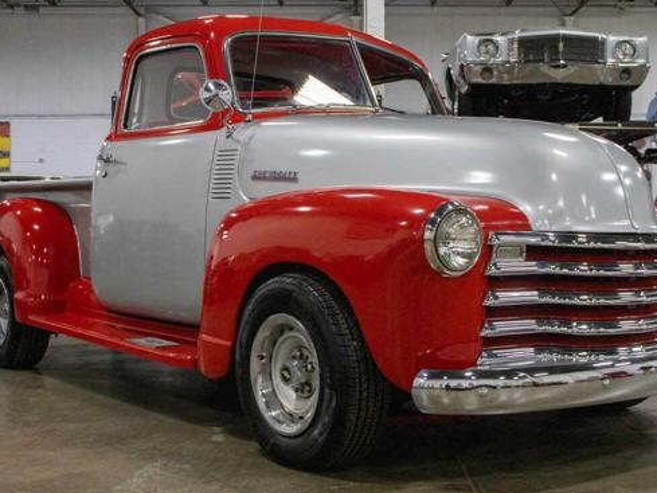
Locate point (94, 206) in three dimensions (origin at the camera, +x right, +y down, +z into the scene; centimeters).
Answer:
(-130, -22, 484)

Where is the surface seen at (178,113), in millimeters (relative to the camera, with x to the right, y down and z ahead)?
(-773, -684, 4465)

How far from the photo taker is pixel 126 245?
4554 mm

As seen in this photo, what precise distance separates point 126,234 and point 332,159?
1.47 meters

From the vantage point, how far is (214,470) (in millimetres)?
3415

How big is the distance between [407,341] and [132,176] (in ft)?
7.12

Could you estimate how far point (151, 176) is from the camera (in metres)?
4.41

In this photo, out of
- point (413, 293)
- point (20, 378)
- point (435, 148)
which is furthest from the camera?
point (20, 378)

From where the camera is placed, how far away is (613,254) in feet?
10.6

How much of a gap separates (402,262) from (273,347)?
794 mm

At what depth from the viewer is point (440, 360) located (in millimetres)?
2927

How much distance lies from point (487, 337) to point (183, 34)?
2399mm

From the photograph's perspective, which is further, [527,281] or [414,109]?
[414,109]

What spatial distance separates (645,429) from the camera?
4061 millimetres

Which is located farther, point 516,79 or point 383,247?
point 516,79

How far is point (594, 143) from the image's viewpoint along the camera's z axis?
11.6 ft

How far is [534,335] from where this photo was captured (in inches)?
121

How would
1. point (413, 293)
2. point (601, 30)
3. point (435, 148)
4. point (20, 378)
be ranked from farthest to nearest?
point (601, 30), point (20, 378), point (435, 148), point (413, 293)

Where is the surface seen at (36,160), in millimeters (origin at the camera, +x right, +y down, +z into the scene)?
(-7080, -2091, 21208)

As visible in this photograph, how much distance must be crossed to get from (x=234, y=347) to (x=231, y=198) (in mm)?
710

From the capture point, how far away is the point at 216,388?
5.00 metres

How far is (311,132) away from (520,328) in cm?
130

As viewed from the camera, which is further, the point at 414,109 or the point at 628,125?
the point at 628,125
